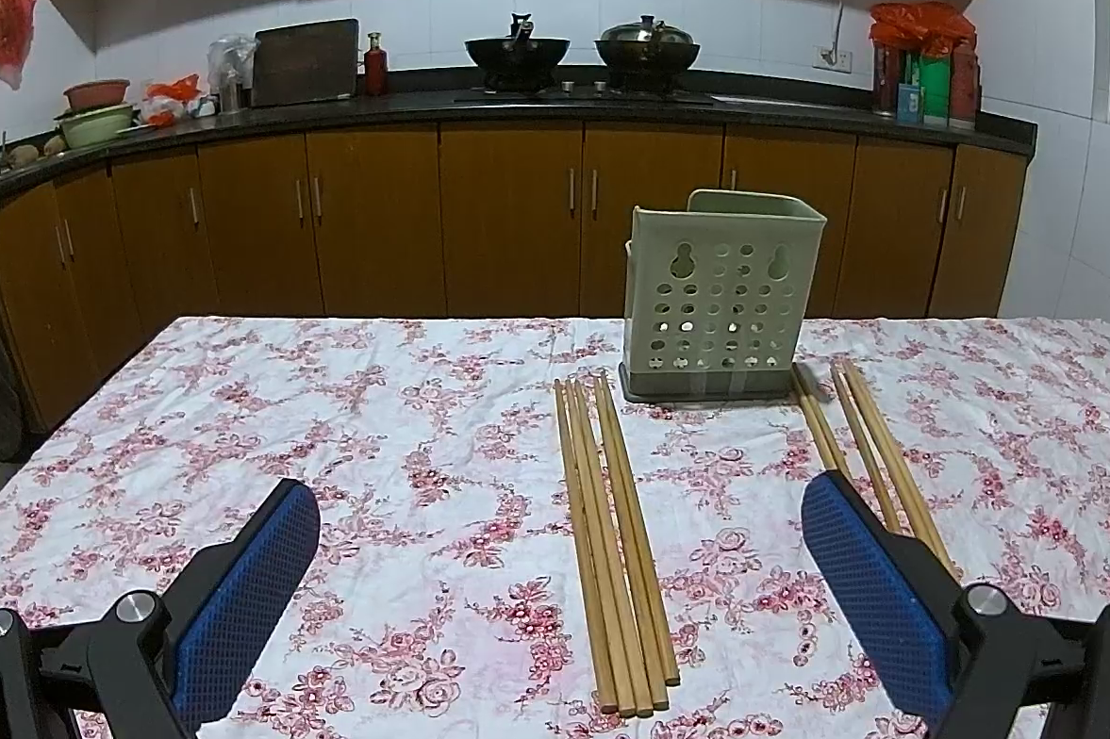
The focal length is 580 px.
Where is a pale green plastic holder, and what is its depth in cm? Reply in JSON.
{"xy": [722, 273], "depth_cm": 38.1}
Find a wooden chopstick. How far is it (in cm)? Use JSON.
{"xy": [628, 502], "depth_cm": 31.6}
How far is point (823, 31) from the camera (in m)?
1.858
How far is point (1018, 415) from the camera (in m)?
0.385
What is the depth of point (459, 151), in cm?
147.5
